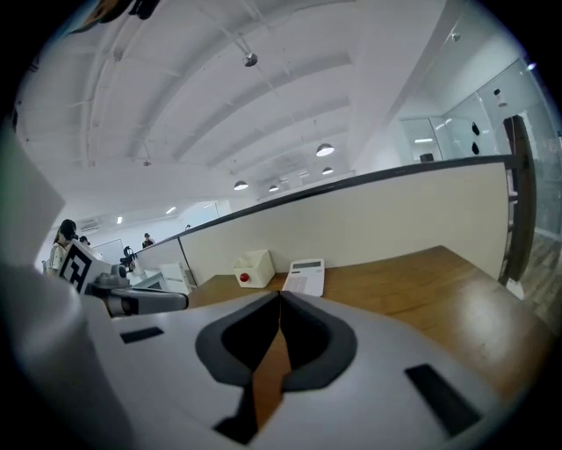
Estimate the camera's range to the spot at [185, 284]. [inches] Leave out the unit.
25.9
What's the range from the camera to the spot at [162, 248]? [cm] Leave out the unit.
87.2
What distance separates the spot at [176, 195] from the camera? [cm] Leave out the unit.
362.1
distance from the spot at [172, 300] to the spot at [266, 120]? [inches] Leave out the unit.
161.4
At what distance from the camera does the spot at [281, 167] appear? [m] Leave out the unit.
4.984
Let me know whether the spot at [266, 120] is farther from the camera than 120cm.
Yes
